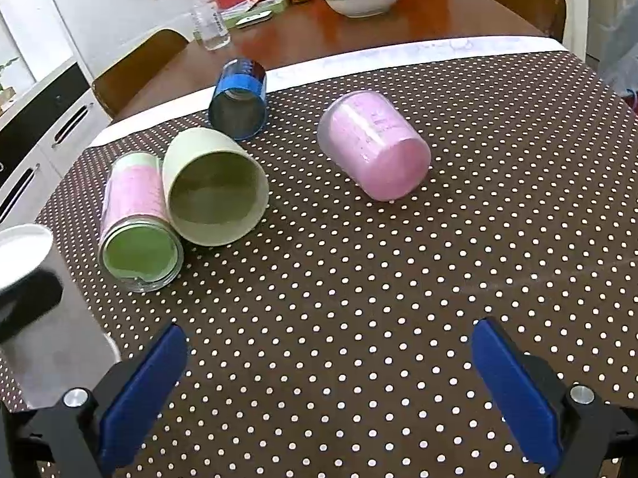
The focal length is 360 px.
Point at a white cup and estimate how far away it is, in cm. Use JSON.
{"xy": [63, 351], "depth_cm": 12.4}
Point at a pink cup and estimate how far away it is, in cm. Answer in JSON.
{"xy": [363, 133], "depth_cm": 24.0}
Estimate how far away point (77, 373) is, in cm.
13.1
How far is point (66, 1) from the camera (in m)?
0.993
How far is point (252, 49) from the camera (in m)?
0.656
